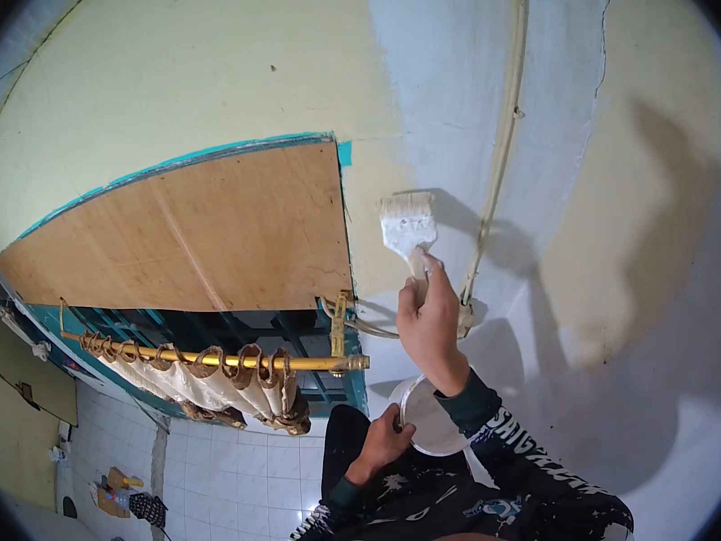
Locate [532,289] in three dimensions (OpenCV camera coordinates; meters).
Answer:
(0.403, 0.045, 0.557)

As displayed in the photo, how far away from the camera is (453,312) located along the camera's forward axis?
1.025 feet

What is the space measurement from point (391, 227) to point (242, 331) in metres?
0.789

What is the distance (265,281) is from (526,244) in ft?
1.789

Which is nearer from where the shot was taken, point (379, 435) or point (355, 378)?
point (379, 435)

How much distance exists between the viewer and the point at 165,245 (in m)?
0.468

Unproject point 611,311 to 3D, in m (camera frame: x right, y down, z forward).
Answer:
(0.409, 0.068, 0.307)

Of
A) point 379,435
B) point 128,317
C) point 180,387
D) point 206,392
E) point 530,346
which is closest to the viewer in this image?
point 379,435

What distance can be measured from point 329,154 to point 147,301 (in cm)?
64.5

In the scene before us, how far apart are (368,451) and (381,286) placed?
32.7 cm

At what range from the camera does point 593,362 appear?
1.111 ft

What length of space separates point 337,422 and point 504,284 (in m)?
0.607

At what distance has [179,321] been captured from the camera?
96.3 centimetres

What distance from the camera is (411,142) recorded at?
35.0 centimetres

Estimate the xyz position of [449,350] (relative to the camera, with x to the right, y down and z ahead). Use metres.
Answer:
(0.104, 0.095, 0.305)

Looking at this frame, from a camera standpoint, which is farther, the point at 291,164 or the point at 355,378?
the point at 355,378

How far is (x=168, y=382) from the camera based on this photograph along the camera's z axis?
0.635 m

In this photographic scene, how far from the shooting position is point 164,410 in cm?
199.7

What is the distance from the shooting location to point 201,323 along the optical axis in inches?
36.72

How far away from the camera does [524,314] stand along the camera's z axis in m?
0.594

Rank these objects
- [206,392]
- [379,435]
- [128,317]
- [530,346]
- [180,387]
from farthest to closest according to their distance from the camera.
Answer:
[128,317] > [206,392] > [180,387] > [530,346] > [379,435]

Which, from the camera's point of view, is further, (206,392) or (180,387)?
(206,392)

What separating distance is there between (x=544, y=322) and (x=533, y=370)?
0.421 ft
